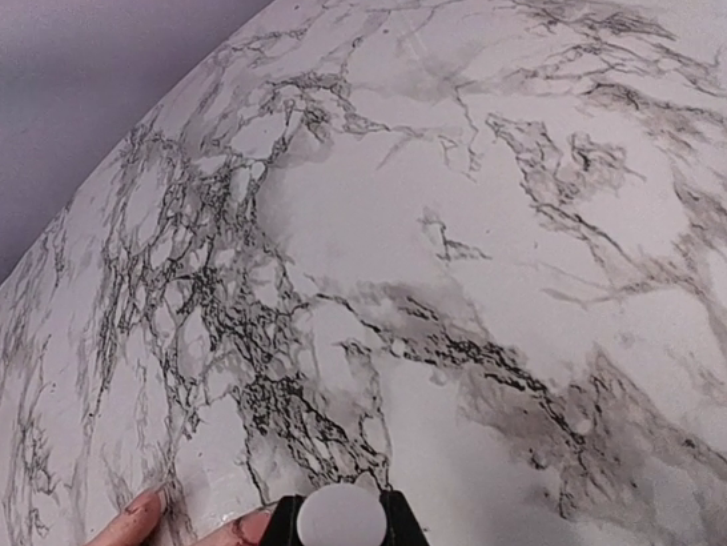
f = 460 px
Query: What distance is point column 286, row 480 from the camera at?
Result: ~14.5 cm.
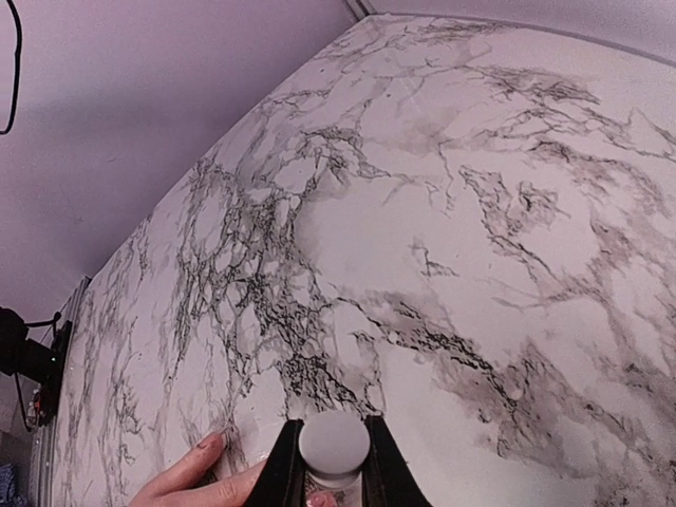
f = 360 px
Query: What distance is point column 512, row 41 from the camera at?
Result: ~24.5 cm.
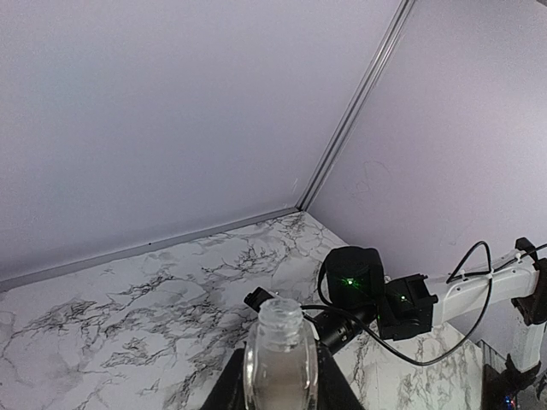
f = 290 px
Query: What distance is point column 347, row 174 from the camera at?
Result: ~86.3 cm.
